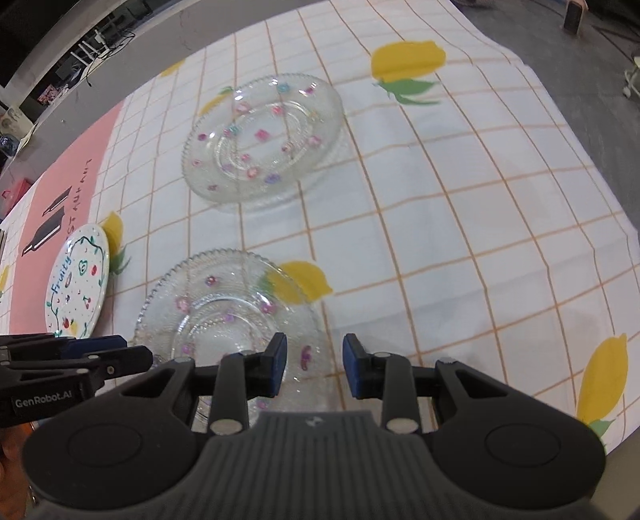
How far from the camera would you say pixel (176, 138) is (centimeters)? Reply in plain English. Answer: The distance between the lens and pixel (176, 138) is 28.6cm.
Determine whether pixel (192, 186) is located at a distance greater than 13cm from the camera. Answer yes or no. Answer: Yes.
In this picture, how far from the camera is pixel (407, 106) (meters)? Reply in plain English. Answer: The camera sees pixel (407, 106) at a depth of 0.221m.
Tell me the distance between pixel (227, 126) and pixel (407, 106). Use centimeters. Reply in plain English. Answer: The vector from pixel (227, 126) to pixel (407, 106) has a length of 17.1cm.
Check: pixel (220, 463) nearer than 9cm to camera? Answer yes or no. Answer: Yes.
